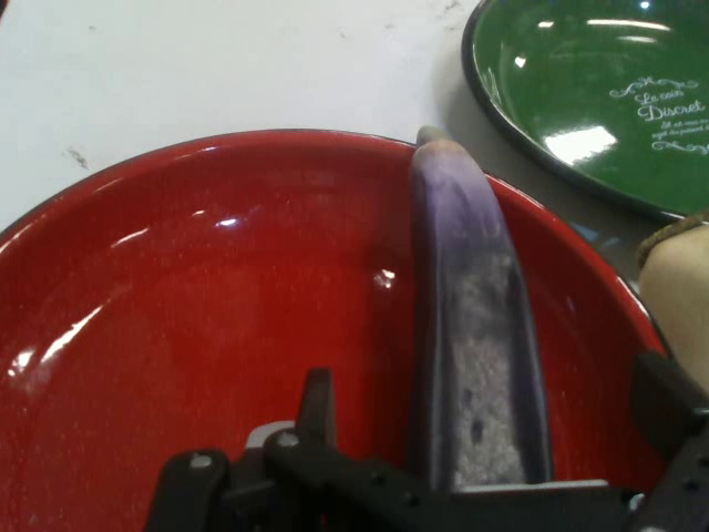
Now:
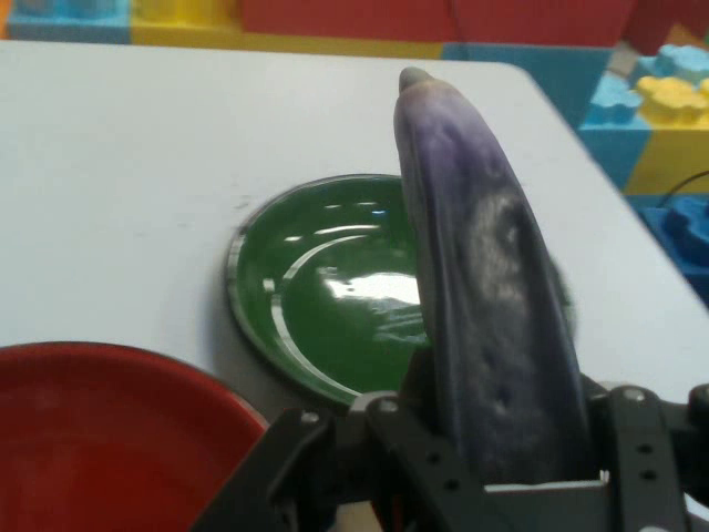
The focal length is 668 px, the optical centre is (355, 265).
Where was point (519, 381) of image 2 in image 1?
moved
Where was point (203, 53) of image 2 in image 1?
out of view
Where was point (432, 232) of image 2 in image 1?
moved
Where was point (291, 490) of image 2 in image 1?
on the gripper
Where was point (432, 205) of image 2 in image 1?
moved
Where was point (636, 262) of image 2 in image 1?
out of view
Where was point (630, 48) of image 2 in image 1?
out of view
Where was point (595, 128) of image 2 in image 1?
out of view
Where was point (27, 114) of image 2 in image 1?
out of view
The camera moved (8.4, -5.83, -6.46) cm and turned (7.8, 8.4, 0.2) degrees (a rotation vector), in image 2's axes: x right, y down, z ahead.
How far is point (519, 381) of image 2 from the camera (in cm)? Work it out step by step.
In image 1: it moved, so can't triangulate
Depth by eye ≈ 14.7 cm
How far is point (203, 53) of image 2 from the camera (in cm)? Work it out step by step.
In image 1: out of view, so can't triangulate
Depth by eye ≈ 68.0 cm
